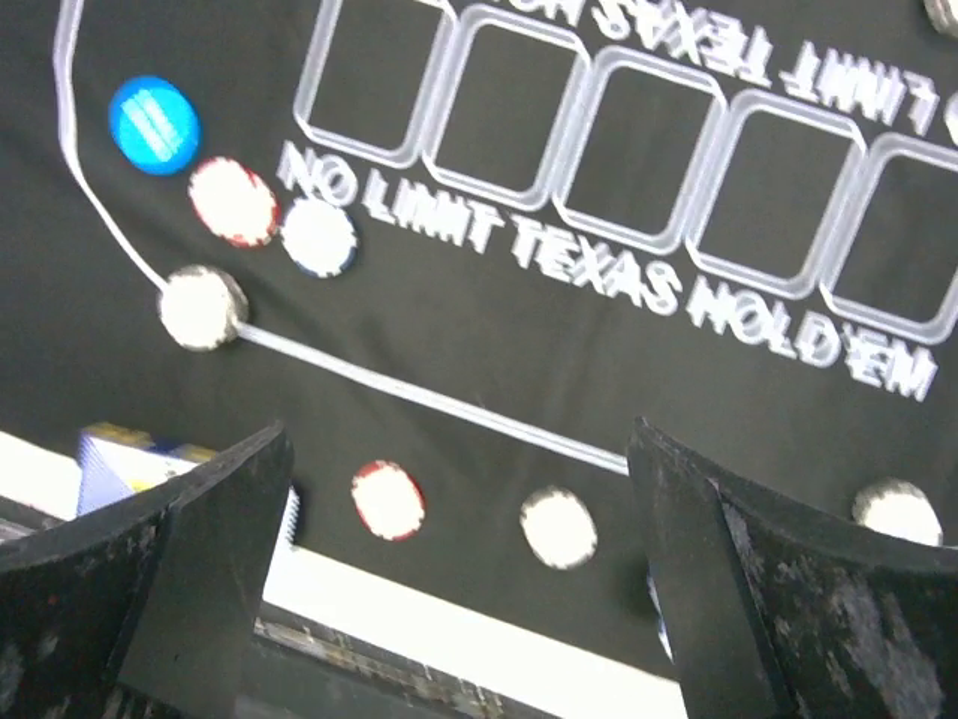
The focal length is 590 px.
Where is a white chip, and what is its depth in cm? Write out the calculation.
Location: (557, 520)
Edge pixels: (541, 492), (578, 565)
Size in pixels = √((578 - 541)² + (565 - 492)²) = 82 px
Physical size ≈ 4.8 cm
Depth = focal length × physical size / size in pixels = 590 × 4.8 / 82 = 34.5 cm
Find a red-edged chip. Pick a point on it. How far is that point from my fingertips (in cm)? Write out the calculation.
Where the fingertips would meet: at (458, 440), depth ≈ 14.9 cm
Red-edged chip: at (234, 202), depth ≈ 33.9 cm
Ahead = object depth - fingertip depth = 33.9 - 14.9 = 19.0 cm
Right of the fingertips ≈ -13.8 cm
Down from the fingertips ≈ -11.2 cm
Distance = √(ahead² + right² + down²) = √(19.0² + (-13.8)² + (-11.2)²) = 26.0 cm
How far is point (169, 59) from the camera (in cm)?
34.2
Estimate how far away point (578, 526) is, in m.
0.345
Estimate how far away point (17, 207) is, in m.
0.360
